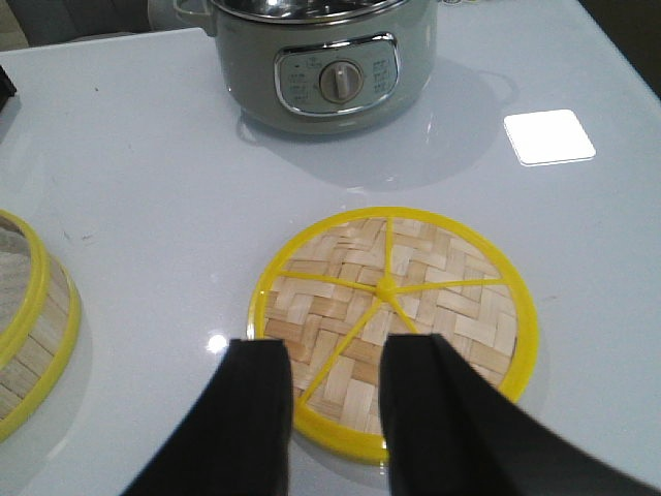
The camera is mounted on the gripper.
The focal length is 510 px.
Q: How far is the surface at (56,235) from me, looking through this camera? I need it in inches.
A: Around 19.8 inches.
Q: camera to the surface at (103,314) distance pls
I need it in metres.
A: Around 0.438 metres.
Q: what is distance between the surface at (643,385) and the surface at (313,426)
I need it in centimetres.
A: Around 23.4 centimetres.
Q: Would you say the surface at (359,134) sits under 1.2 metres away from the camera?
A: Yes.
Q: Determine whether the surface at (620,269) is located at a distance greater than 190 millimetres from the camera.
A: Yes.
